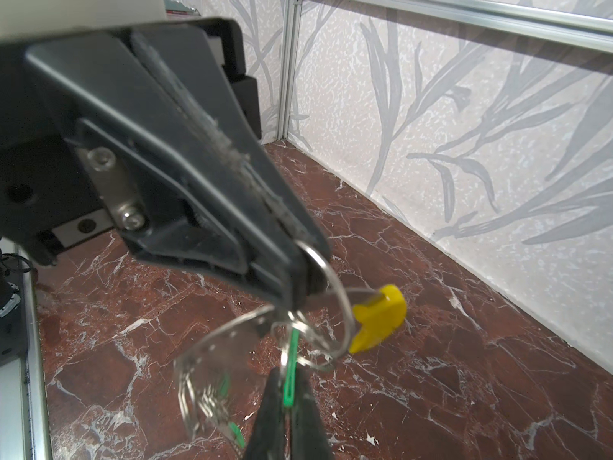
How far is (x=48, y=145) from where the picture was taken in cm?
7.1

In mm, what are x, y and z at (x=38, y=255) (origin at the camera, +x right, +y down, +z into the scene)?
(-95, 9, 83)

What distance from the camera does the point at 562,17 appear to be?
389mm

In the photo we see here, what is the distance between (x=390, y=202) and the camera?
2.348ft

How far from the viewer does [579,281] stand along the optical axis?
495 millimetres

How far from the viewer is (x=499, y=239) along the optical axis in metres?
0.563

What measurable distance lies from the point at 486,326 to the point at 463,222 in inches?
8.28

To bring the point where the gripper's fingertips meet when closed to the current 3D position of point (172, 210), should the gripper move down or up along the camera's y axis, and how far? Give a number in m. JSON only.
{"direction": "up", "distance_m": 0.057}

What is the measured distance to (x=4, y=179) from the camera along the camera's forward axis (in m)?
0.067

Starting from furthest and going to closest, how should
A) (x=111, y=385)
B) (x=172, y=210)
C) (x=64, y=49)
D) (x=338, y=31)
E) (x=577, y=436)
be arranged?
(x=338, y=31) → (x=577, y=436) → (x=111, y=385) → (x=172, y=210) → (x=64, y=49)

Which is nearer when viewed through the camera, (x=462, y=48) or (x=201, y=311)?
(x=201, y=311)

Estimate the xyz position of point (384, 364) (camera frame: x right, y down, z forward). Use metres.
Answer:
(0.118, 0.194, 0.409)

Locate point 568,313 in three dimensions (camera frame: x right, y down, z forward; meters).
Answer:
(0.476, 0.143, 0.518)

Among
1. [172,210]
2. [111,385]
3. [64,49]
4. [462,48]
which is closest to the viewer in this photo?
[64,49]

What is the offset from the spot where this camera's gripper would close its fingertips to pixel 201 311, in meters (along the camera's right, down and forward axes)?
(-0.165, 0.074, 0.318)

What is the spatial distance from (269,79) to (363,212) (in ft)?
1.617

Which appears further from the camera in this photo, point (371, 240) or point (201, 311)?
point (371, 240)

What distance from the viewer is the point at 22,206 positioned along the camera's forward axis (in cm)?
7.3

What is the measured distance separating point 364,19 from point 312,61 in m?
0.186

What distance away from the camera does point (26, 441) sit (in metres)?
0.265

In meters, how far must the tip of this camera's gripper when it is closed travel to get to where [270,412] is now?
0.024

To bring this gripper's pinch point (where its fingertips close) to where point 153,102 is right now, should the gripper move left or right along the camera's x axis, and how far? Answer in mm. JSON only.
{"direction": "left", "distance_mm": 24}

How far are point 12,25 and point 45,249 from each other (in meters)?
0.064

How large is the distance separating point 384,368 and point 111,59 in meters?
0.450

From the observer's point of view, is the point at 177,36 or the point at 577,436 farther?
the point at 577,436

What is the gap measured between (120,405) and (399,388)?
37.9 cm

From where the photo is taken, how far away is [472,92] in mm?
516
